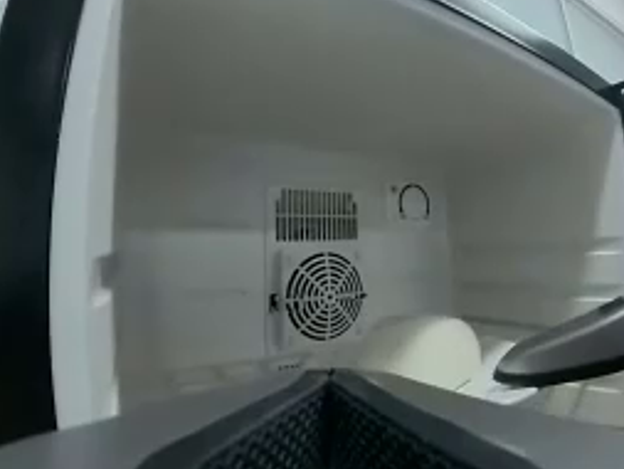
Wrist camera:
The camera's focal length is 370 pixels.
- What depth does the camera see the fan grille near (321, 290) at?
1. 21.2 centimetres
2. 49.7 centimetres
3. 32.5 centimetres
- 3.
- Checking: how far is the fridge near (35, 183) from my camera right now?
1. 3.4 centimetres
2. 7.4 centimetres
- 2.
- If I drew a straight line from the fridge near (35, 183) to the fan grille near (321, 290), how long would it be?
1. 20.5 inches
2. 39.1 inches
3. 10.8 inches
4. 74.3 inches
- 3.
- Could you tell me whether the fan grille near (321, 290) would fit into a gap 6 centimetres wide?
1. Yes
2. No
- 2.
